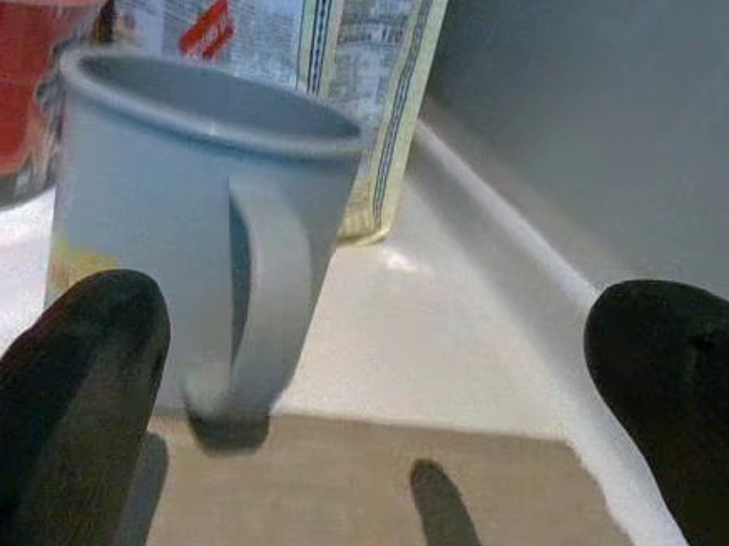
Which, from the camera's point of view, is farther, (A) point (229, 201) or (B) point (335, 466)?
(B) point (335, 466)

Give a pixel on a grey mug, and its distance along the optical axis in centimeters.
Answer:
[194, 216], 14.3 centimeters

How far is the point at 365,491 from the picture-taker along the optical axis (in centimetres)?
16.9

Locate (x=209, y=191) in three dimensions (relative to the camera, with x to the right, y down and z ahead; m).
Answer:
(-0.033, -0.017, 0.141)

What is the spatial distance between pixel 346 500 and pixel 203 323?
55mm

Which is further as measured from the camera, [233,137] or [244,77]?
[244,77]

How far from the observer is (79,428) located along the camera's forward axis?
68 mm

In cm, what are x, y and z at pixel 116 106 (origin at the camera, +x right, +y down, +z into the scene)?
(-5.3, -3.6, 14.0)

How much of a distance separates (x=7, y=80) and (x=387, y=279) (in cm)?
16.0

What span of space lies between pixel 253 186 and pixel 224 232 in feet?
0.040

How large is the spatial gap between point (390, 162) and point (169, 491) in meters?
0.182

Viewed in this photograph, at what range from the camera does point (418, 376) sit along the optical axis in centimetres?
22.4

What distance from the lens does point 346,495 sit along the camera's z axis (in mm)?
166

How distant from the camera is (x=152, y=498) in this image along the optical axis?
148 millimetres

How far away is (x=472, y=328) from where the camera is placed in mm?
265

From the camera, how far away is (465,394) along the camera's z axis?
0.725 ft

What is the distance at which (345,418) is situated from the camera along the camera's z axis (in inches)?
7.59

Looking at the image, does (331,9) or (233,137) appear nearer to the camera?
(233,137)
